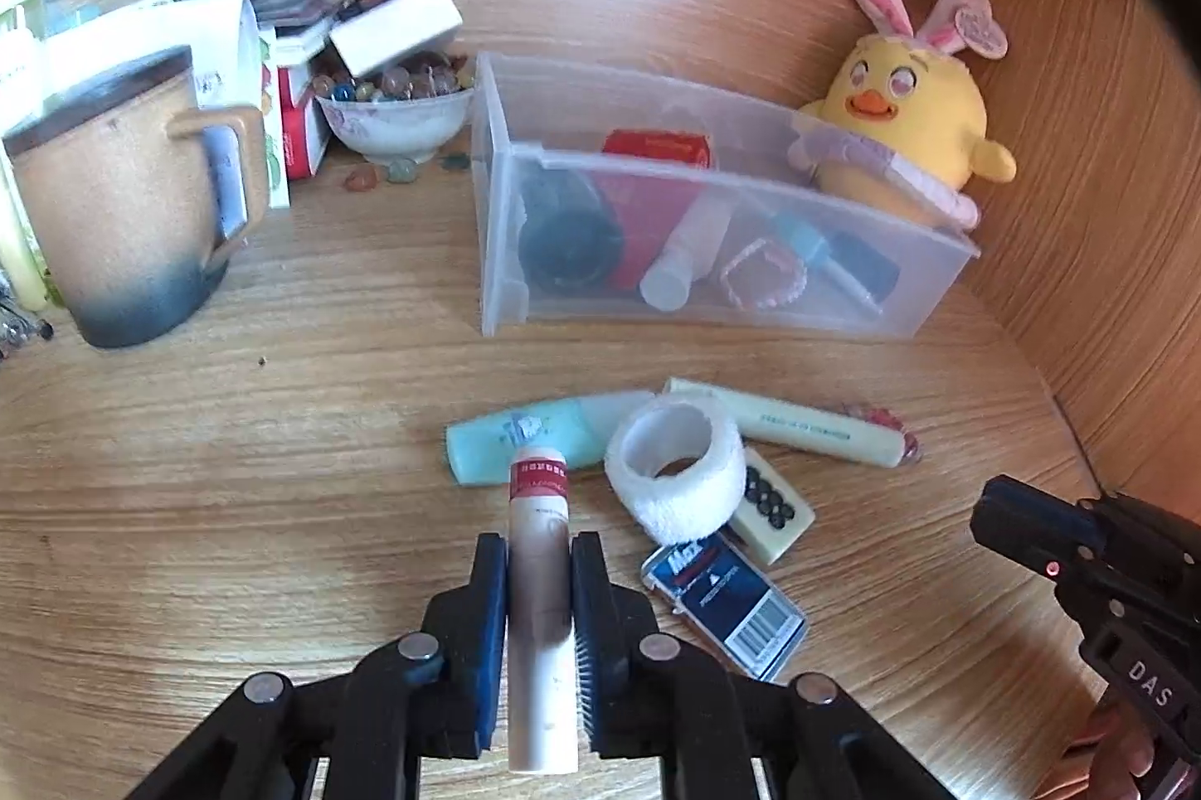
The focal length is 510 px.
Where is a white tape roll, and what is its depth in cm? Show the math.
Pixel: (687, 505)
Edges: (626, 506), (735, 426)
Apparent size = sqrt((735 - 626)^2 + (506 - 426)^2) = 135 px
Real size ≈ 3.7 cm
Distance from the camera = focal length * real size / apparent size = 510 * 3.7 / 135 = 14.0 cm
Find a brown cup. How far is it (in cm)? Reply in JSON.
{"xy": [143, 194], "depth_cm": 13.0}
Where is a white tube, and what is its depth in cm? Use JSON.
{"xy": [543, 699], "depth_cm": 10.0}
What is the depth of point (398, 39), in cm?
22.4
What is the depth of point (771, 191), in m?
0.160
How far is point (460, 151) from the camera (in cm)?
30.6
